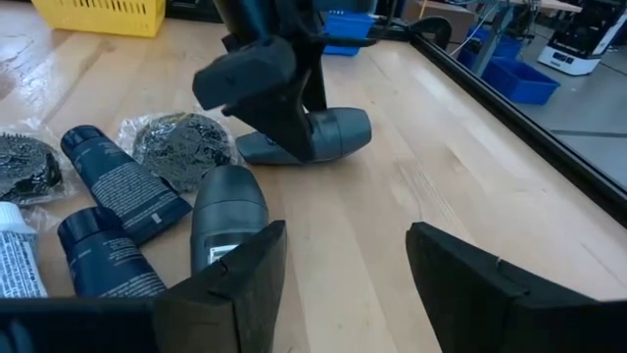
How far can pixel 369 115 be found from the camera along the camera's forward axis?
0.374 meters

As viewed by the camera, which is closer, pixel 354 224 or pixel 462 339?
pixel 462 339

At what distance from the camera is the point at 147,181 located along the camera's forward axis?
0.209 metres

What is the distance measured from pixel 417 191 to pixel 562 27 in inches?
161.32

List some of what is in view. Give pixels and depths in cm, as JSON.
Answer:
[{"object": "grey bottle", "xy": [225, 211], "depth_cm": 17.5}]

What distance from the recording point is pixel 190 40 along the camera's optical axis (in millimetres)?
462

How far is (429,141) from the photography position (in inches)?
13.76

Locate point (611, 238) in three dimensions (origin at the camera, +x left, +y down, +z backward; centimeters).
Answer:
(-25.6, 5.0, -27.4)

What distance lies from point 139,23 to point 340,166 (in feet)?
1.146

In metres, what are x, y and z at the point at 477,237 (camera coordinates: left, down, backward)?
(-0.127, 0.045, -0.249)

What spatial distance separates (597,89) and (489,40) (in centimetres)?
144.5

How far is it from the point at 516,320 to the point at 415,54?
0.602m

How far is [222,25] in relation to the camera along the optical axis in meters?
0.532

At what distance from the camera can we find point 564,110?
2.555 metres

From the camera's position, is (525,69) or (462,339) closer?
(462,339)

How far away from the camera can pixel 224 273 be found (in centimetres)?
6.9

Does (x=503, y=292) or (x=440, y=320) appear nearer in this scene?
(x=503, y=292)

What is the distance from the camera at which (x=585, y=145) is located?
214.0 centimetres
